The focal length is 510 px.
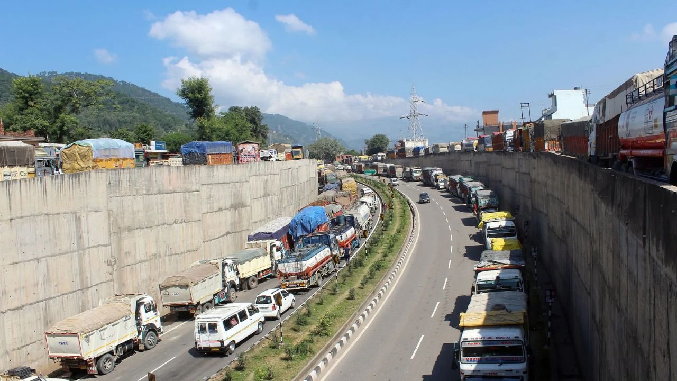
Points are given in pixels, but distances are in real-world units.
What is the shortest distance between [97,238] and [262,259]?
34.0ft

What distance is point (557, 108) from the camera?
199ft

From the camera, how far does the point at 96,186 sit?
2347 cm

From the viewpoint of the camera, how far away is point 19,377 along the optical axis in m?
14.9

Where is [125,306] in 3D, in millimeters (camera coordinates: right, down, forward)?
(-8347, 4552, 20094)

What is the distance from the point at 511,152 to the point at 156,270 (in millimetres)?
30647

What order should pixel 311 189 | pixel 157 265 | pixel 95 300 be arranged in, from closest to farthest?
pixel 95 300
pixel 157 265
pixel 311 189

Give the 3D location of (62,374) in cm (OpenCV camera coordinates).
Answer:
(-1011, 674, 1878)

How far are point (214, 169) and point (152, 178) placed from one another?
6942mm

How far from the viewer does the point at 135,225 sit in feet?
84.4

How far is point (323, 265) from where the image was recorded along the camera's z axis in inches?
1169

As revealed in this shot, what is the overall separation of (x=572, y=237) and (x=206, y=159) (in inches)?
1091

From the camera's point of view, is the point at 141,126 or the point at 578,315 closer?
the point at 578,315

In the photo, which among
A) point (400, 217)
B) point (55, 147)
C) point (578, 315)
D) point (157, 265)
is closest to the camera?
point (578, 315)

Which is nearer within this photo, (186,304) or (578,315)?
(578,315)

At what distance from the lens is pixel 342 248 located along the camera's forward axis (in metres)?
34.8

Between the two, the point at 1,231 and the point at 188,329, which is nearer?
the point at 1,231

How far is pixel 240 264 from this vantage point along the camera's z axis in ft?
93.6

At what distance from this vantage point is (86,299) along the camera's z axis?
2205 centimetres

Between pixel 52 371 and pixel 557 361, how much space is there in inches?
717

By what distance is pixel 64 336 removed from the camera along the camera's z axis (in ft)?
58.0

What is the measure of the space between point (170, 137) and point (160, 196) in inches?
2051

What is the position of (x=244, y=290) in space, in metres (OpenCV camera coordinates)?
(-5.41, 5.72, 29.39)
